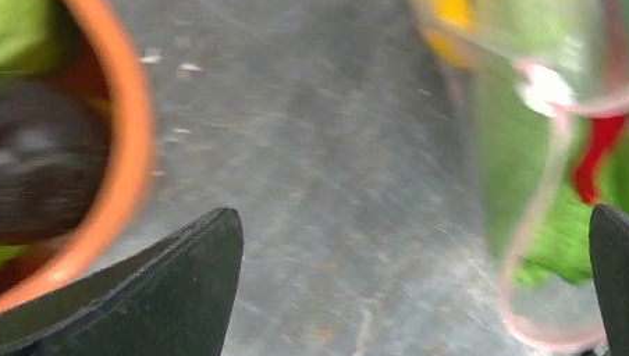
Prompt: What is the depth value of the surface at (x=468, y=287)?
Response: 42.1 centimeters

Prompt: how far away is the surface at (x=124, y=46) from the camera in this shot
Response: 24.6 centimeters

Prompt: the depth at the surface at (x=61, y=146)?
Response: 23.7 centimeters

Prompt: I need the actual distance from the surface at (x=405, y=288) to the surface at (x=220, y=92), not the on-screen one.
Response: 18.3 centimeters

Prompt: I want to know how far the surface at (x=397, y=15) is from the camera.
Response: 42.6 centimeters

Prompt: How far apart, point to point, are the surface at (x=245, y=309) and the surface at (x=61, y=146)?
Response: 20.4 centimeters

